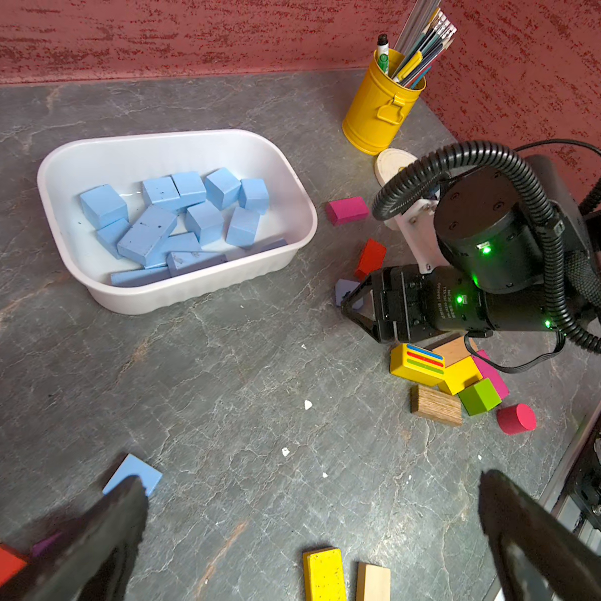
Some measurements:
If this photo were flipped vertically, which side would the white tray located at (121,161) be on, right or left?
left
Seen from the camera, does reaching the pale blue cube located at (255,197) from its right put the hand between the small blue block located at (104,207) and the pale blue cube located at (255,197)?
no
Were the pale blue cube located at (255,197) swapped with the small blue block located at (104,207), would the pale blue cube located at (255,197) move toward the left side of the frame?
yes
